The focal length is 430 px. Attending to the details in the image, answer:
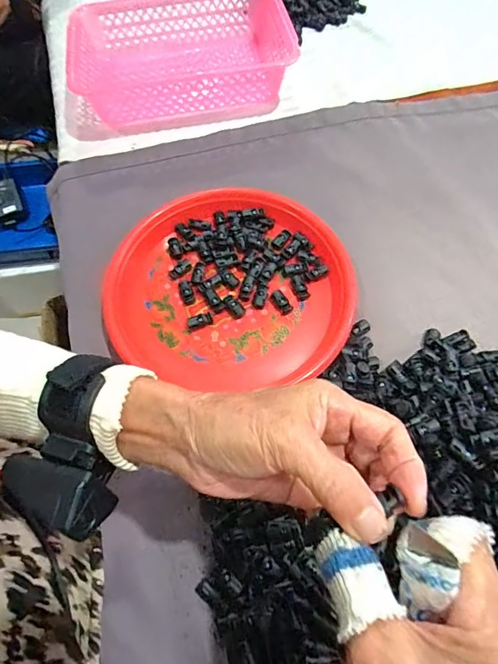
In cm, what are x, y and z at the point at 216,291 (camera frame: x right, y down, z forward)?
(-3.7, -4.7, 46.5)

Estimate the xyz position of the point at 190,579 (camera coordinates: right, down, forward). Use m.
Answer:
(-0.048, 0.197, 0.366)

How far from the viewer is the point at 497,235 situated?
0.503 m

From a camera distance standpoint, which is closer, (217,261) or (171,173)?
(217,261)

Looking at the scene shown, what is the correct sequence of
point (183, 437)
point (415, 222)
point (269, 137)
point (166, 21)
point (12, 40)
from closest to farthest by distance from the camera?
point (183, 437) → point (415, 222) → point (269, 137) → point (166, 21) → point (12, 40)

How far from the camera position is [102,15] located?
0.606 meters

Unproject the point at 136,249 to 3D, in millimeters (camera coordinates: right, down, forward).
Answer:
(-128, -95, 473)

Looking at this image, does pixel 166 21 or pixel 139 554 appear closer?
pixel 139 554

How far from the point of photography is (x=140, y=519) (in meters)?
0.380

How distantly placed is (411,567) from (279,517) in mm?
193

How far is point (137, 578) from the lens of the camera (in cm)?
36.5

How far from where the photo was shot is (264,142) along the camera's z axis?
569 millimetres

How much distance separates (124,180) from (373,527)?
0.509 meters

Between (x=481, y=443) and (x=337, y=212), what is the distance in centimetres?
29.9

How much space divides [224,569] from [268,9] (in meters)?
0.727

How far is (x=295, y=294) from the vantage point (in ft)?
1.541

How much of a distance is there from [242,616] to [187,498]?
0.309 feet

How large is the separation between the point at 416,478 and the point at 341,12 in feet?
2.567

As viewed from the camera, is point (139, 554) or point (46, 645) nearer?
point (46, 645)

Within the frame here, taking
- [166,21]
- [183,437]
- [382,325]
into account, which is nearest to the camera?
[183,437]

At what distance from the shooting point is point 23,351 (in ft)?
0.930

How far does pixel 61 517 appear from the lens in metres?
0.232

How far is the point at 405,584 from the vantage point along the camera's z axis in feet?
0.632
